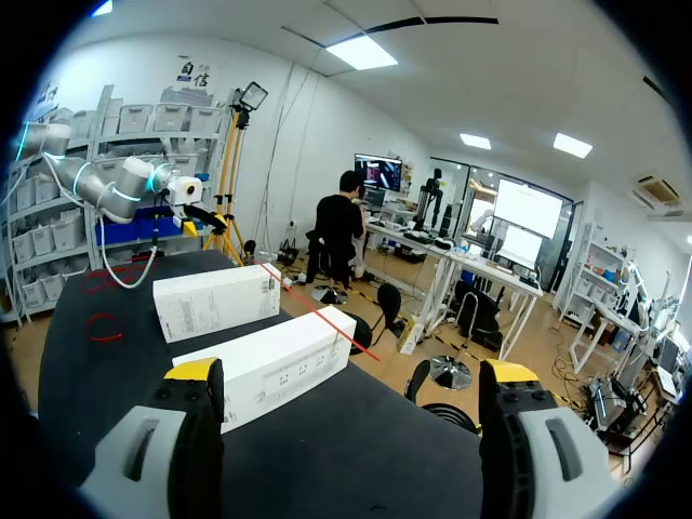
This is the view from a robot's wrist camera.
Query: the depth at the spot at (354, 396)? Use m.
Result: 0.34 m
Query: Is the spot at (261, 261) more distant from the camera than 0.87 m? Yes or no?
Result: Yes
Query: What distance is the spot at (544, 207) from the camera at? Use m.
Result: 1.32 m
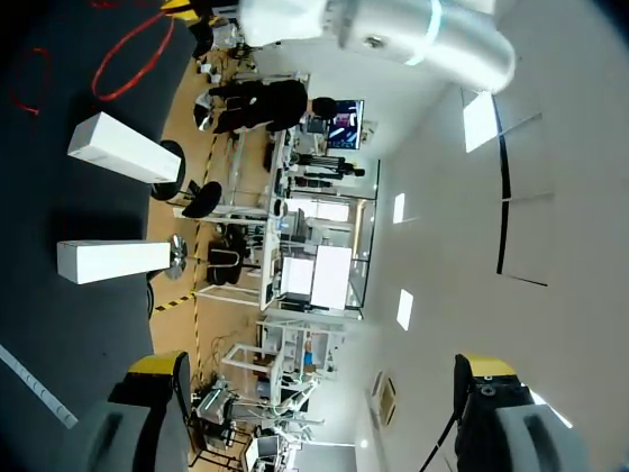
Query: the depth at the spot at (366, 133)? Use m.
Result: 4.41 m
Query: Is the spot at (353, 214) more distant from the camera than 10 m? Yes or no?
Result: No
Query: What distance is the spot at (458, 311) from the camera at? Use m.
Result: 1.99 m
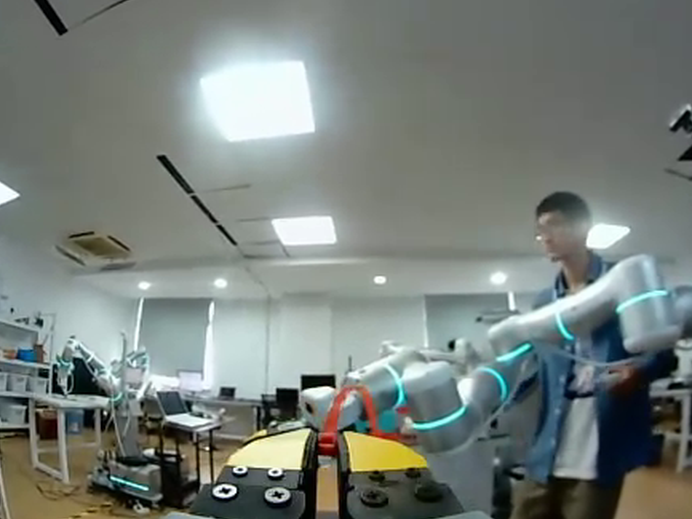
Query: the depth at the spot at (112, 93)? Use m.
Result: 1.51 m
Query: Is the spot at (326, 15) more distant from the camera than 0.77 m? Yes or no?
Result: Yes
Query: What distance is the spot at (371, 154) from the camera at? Use m.
Result: 2.39 m
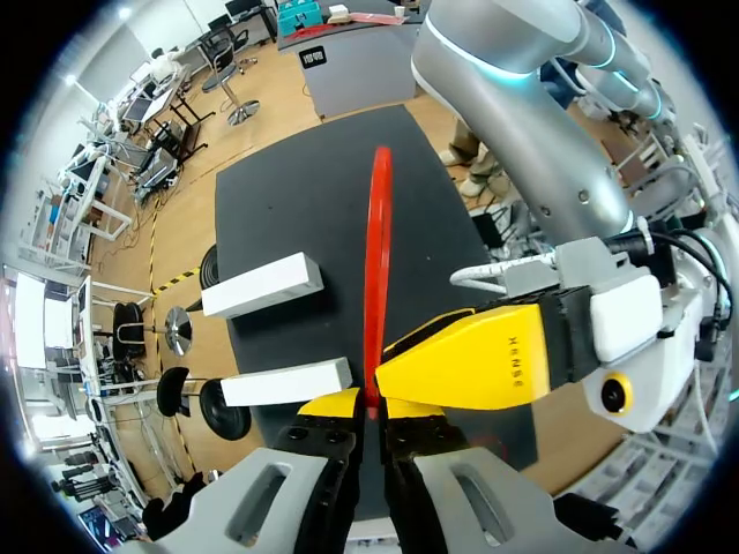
Query: the depth at the spot at (198, 176)? Use m.
Result: 1.64 m
Query: Is the spot at (281, 353) more distant from the camera than 0.8 m? Yes or no?
Result: No
Query: What distance is the spot at (323, 195) from the camera at? Use m.
Result: 0.61 m
